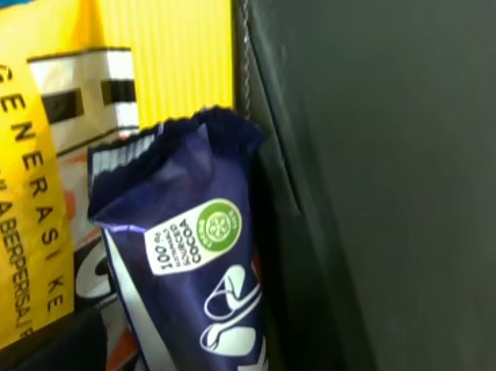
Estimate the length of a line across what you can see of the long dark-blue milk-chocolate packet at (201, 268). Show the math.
Actual size ≈ 3.0 cm
Endpoints: (111, 272), (252, 266)
Apparent size = √((252 - 111)² + (272 - 266)²) = 141 px
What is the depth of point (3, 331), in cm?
7.4
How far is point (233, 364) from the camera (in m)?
0.09
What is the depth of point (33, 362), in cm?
7.4
